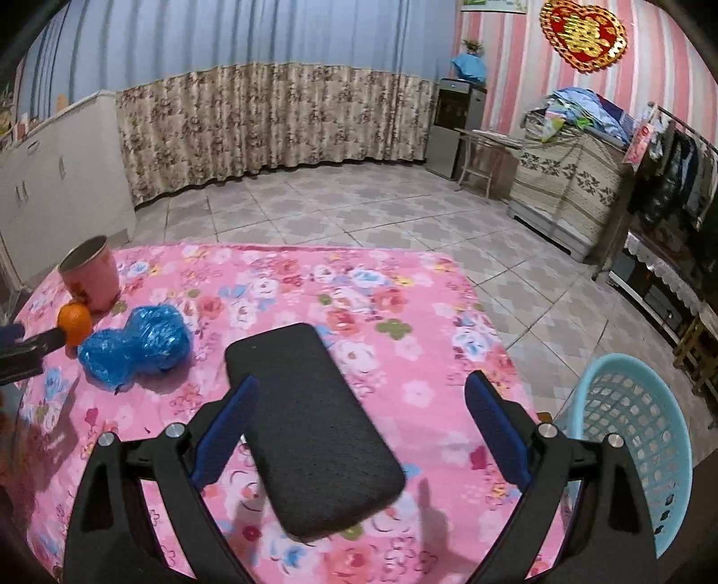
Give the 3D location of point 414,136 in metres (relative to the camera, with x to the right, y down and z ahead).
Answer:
(0.556, -1.623, 2.463)

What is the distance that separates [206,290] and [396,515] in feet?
0.87

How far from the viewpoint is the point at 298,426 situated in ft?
0.52

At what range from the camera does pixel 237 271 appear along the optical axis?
289 mm

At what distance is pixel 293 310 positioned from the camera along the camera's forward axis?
0.25 meters

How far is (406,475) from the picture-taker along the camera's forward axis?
148mm

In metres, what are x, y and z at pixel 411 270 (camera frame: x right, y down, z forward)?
(0.060, -0.029, 0.322)

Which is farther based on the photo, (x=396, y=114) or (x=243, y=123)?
(x=396, y=114)

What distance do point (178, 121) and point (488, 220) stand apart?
2362mm

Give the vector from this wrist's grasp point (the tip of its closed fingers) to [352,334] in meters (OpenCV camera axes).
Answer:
(-0.008, -0.002, 0.110)

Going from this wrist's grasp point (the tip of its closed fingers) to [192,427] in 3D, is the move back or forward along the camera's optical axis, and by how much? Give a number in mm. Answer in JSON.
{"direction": "back", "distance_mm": 61}

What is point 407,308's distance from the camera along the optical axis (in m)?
0.27

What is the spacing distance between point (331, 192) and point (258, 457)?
72.88 inches

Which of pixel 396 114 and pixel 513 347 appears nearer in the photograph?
pixel 513 347

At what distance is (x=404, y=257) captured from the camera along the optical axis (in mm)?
342

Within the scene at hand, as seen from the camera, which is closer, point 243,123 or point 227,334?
point 227,334

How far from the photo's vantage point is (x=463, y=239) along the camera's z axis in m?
1.46

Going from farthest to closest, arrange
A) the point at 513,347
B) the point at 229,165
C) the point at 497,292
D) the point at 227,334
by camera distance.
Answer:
1. the point at 229,165
2. the point at 497,292
3. the point at 513,347
4. the point at 227,334

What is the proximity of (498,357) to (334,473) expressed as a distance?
6.98 inches

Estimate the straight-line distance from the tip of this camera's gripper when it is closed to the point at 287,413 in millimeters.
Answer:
72

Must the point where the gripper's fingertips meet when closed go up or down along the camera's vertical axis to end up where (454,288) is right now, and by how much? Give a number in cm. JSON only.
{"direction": "up", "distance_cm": 4.4}

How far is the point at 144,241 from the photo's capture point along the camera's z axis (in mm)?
1197

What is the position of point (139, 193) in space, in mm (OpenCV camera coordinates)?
(-1656, -762, 1474)

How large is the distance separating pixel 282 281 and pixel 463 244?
1.32 metres

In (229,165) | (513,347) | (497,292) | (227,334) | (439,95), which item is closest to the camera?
(227,334)

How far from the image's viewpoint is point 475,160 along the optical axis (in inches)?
87.98

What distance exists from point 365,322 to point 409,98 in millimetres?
2746
